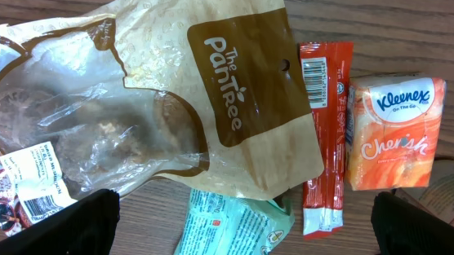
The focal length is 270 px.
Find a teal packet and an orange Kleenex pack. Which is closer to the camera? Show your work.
Teal packet: at (233, 222), depth ~ 18.7 cm
Orange Kleenex pack: at (396, 133), depth ~ 16.3 cm
Compare the depths: 16.3 < 18.7
Closer to the camera: orange Kleenex pack
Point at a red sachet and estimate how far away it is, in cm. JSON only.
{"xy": [324, 141], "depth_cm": 18.1}
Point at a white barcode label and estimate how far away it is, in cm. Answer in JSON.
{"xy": [40, 178], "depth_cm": 16.0}
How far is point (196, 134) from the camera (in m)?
0.154
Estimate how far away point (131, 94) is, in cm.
15.9
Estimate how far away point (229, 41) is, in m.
0.149
